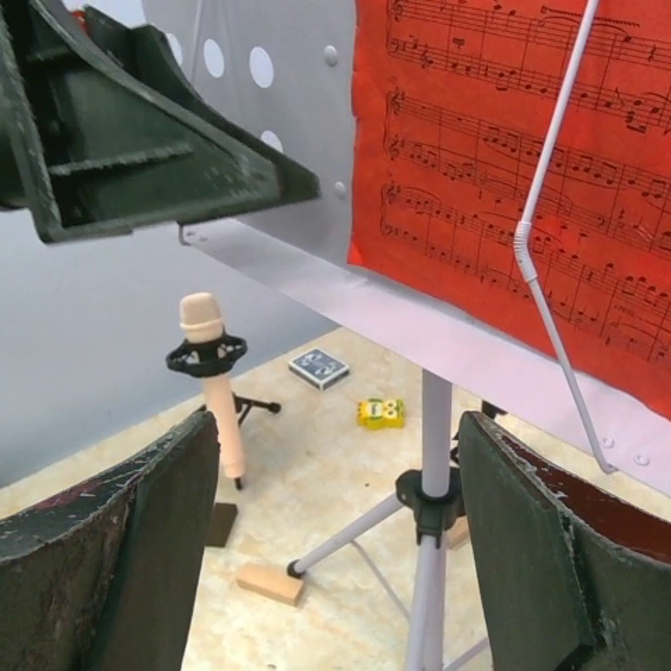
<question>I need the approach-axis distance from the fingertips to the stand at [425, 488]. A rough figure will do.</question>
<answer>about 0.11 m</answer>
